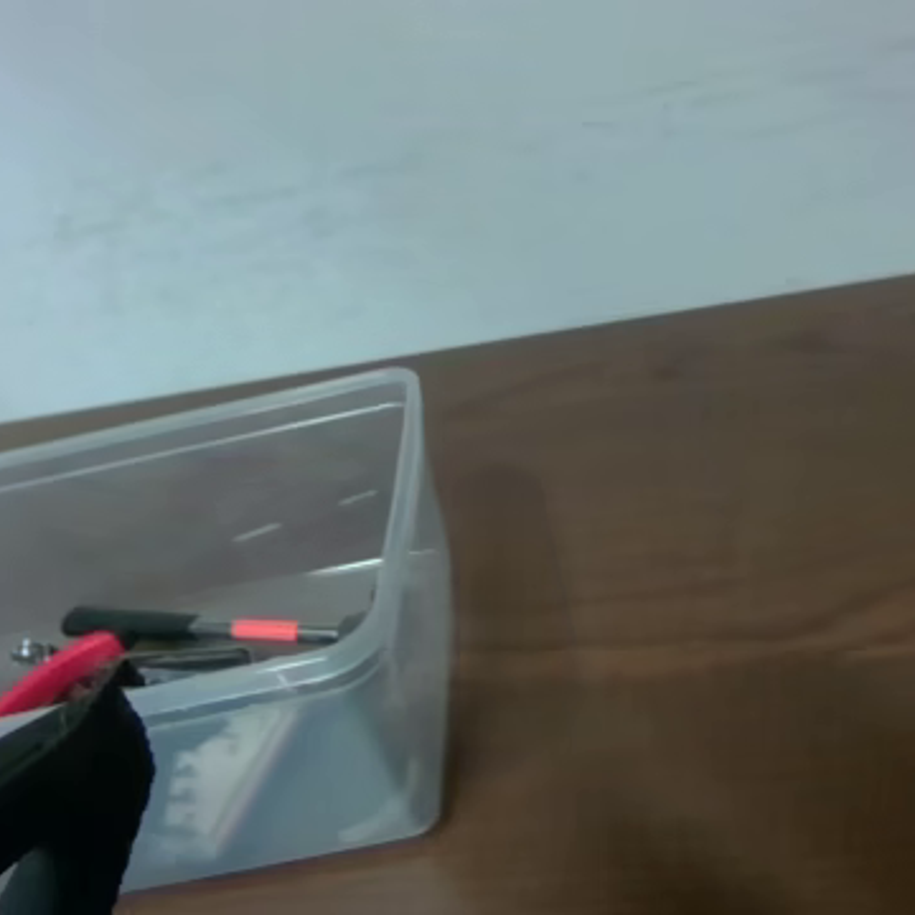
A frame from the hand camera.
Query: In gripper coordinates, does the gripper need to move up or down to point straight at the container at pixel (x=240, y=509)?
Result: down
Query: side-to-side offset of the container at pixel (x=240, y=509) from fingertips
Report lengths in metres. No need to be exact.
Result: left by 0.14 m
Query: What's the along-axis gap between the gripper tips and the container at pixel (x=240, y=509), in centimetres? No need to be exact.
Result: 27 cm
